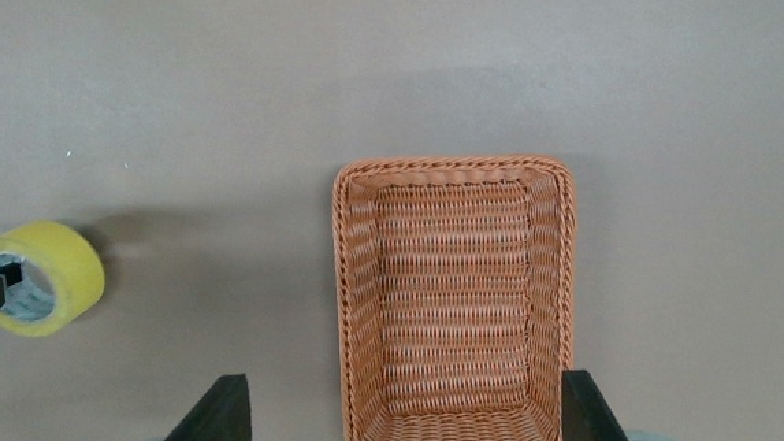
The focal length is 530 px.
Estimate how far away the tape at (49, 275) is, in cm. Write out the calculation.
Actual size ≈ 11.5 cm
Edges: (52, 222), (52, 333)
Size in the image = 333 − 222 = 111 px
Depth = focal length × actual size ÷ size in the image = 530 × 11.5 ÷ 111 = 54.9 cm
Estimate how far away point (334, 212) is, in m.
0.54
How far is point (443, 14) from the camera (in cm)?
56.6
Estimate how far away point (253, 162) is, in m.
0.59
